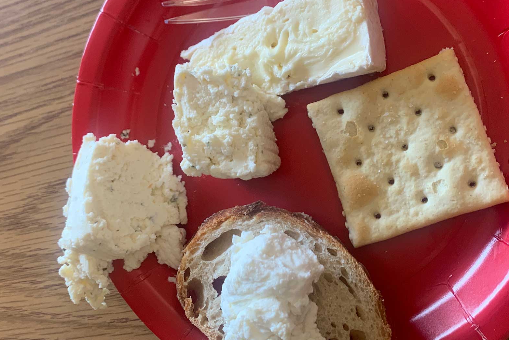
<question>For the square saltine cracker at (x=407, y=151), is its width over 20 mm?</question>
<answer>yep</answer>
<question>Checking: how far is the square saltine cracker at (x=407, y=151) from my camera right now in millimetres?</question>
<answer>about 151 mm</answer>
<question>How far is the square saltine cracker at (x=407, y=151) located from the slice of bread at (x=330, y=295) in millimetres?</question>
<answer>about 50 mm</answer>
